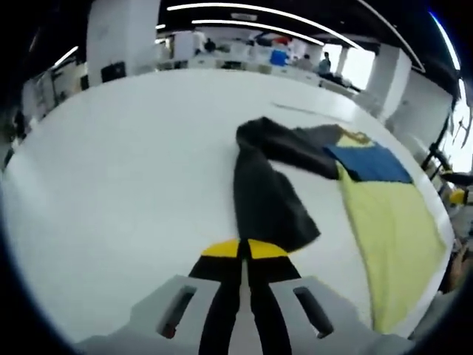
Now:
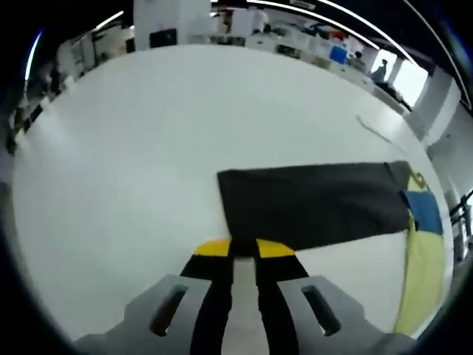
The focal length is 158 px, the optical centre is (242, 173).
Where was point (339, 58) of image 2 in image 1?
[279, 60]
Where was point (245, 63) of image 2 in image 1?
[170, 83]
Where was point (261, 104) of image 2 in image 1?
[165, 111]
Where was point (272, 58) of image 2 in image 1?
[199, 73]
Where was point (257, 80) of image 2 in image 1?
[172, 95]
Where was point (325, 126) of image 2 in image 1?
[222, 113]
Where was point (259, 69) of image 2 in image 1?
[180, 85]
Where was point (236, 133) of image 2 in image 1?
[137, 135]
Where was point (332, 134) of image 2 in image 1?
[228, 117]
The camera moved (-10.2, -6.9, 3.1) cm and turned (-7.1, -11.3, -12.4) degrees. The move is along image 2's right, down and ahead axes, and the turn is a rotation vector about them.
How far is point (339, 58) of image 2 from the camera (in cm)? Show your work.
Same point in image 1: (279, 60)
Lens distortion: too large to triangulate
Estimated depth ≈ 140.7 cm
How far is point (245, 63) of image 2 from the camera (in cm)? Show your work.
Same point in image 1: (170, 83)
Lens distortion: too large to triangulate
Estimated depth ≈ 42.0 cm
